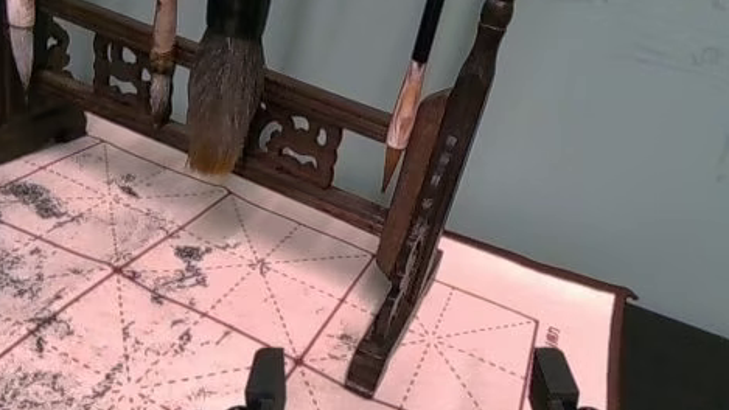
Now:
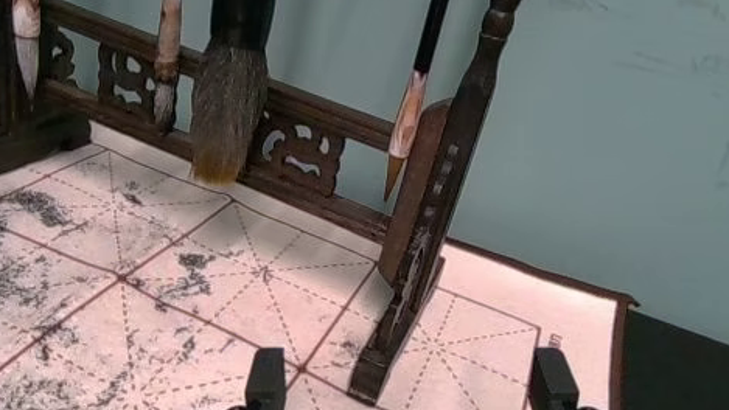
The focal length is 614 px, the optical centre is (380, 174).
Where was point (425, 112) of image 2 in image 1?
[423, 103]
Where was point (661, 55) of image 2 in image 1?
[660, 47]
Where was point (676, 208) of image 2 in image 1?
[675, 201]
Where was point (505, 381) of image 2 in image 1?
[503, 374]
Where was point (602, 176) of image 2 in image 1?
[600, 169]
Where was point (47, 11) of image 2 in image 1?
[41, 1]
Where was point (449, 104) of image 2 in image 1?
[448, 95]
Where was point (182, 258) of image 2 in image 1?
[178, 250]
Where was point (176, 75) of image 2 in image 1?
[172, 65]
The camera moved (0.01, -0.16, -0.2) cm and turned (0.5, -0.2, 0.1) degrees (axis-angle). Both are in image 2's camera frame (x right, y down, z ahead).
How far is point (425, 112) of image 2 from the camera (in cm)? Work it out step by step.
Same point in image 1: (423, 103)
Lens distortion: small
Corrected for the turn = (423, 103) rotated by (-0.5, 0.2, -0.1) degrees = (425, 108)
Parallax in y = 108 - 112 = -4 px, too small to triangulate
Depth ~ 26.2 cm
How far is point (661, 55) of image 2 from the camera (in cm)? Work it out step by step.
Same point in image 1: (660, 47)
Lens distortion: small
Corrected for the turn = (660, 47) rotated by (-0.5, 0.2, -0.1) degrees = (662, 52)
Parallax in y = 52 - 55 = -3 px, too small to triangulate
Depth ~ 33.7 cm
